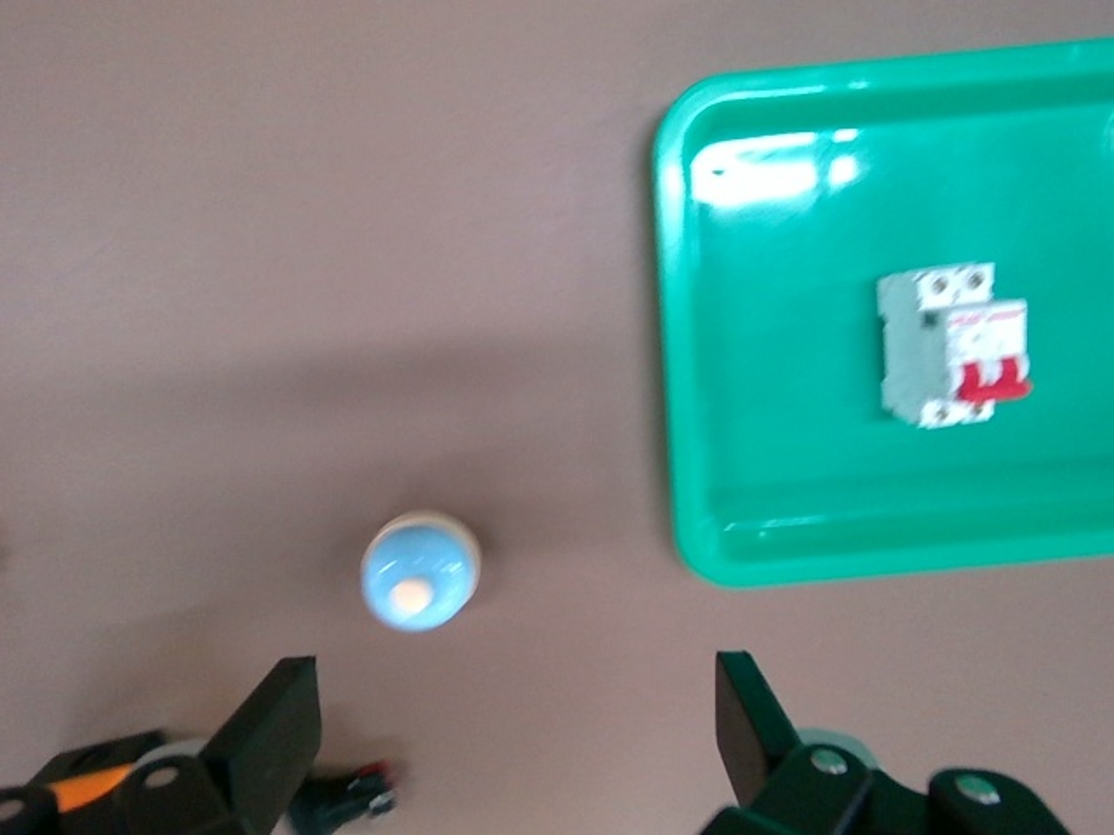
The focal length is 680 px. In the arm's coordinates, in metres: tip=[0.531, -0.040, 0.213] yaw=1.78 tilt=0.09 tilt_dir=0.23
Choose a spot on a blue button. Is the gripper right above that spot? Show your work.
Blue button: at (418, 569)
Spot straight below the gripper: (537, 446)
Error right in the image ≈ -0.063 m
Error up in the image ≈ -0.058 m
Image right, in the arm's axes = (cos(yaw), sin(yaw)) = (cos(1.78), sin(1.78)) = (-0.208, 0.978)
Image up, in the arm's axes = (-sin(yaw), cos(yaw)) = (-0.978, -0.208)
Move = error right * image right + error up * image up = -0.063 * (-0.208, 0.978) + (-0.058) * (-0.978, -0.208) = (0.070, -0.050) m
Goal = tip + move = (0.531, -0.040) + (0.070, -0.050) = (0.601, -0.090) m
Length of the move = sqrt(0.070^2 + (-0.050)^2) = 0.086 m
Lined up (within 0.02 m)? 0.086 >= 0.02, so no
